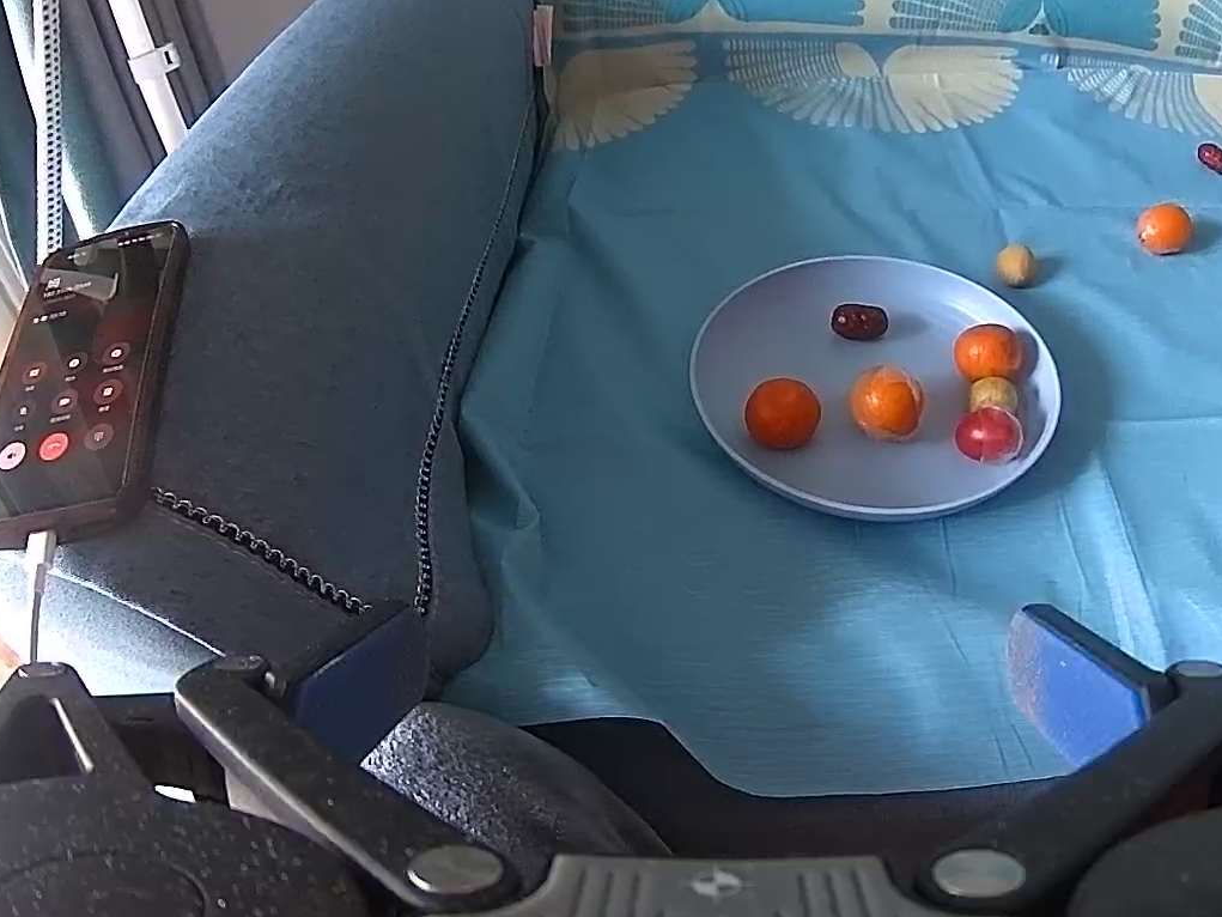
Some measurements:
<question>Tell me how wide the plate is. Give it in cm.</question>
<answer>Roughly 19.7 cm.</answer>
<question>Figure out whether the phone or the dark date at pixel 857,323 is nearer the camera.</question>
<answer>The phone.</answer>
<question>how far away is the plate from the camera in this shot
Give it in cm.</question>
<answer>Roughly 50.7 cm.</answer>
